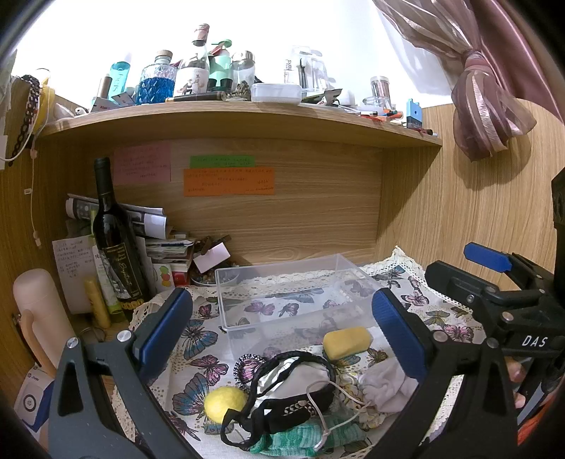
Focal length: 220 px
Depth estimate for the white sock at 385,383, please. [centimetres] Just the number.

18.0

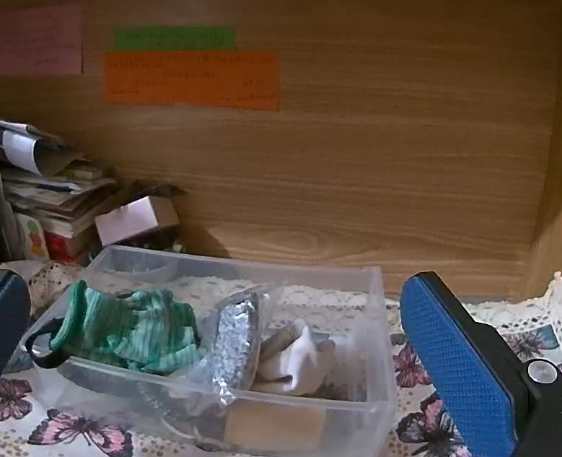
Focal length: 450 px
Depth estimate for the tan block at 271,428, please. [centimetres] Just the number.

27.0

